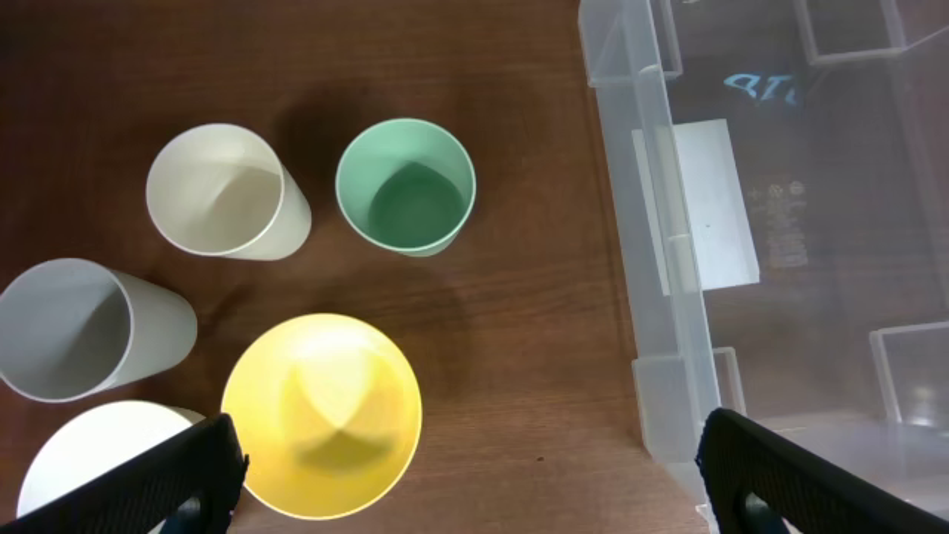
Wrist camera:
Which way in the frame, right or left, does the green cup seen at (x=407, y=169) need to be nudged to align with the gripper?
Right.

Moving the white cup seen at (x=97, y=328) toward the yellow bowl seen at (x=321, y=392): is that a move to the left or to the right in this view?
Right.

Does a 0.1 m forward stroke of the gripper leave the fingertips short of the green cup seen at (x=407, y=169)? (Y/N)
Y.

